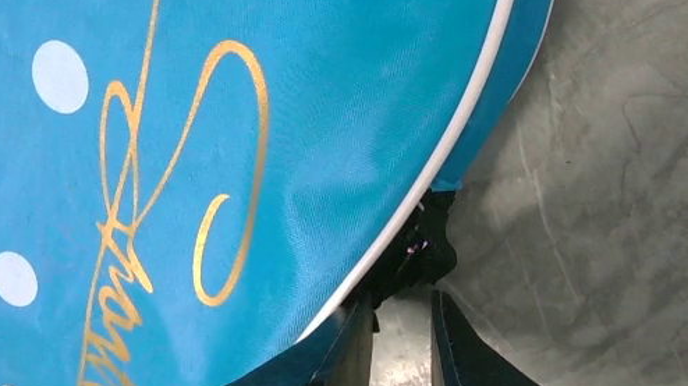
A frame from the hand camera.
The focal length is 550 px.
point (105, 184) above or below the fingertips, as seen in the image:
above
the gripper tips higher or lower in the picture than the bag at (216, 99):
lower
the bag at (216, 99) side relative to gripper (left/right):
left
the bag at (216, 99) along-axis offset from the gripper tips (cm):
2.7
